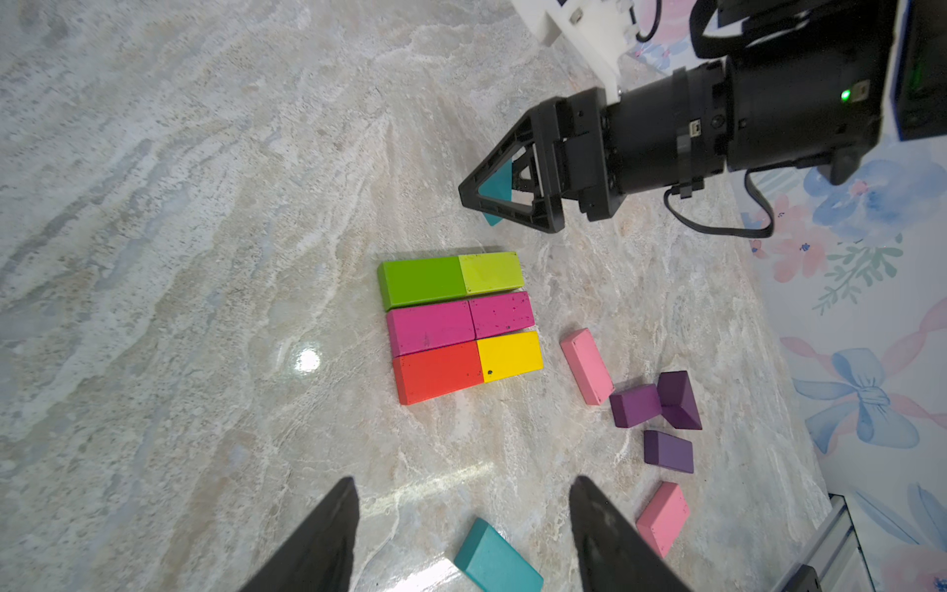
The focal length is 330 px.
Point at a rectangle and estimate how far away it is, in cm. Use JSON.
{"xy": [435, 325], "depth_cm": 23.1}
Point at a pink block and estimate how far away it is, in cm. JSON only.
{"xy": [666, 514], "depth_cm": 30.5}
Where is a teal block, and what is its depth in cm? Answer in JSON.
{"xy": [488, 560], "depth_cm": 21.2}
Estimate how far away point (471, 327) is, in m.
0.24
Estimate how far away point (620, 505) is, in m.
0.30
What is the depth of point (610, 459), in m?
0.30
